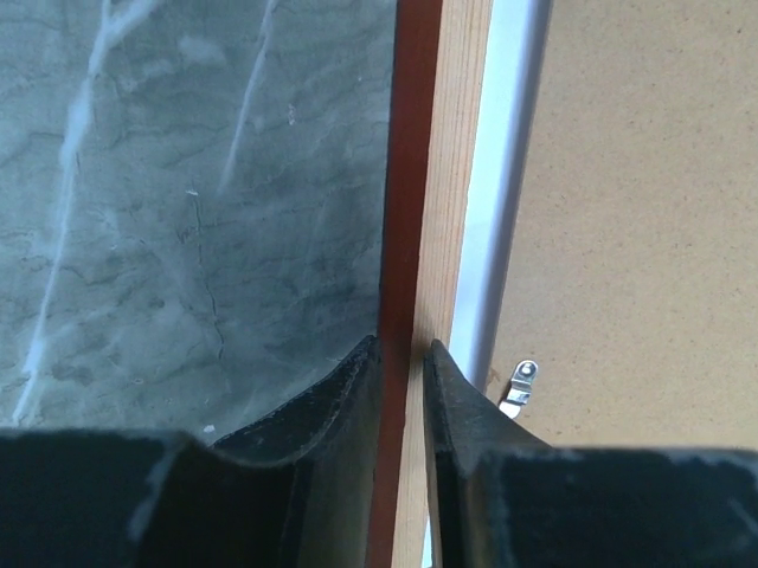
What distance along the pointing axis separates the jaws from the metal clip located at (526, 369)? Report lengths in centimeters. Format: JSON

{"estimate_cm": 2.4}

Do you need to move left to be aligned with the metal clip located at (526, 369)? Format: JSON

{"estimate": false}

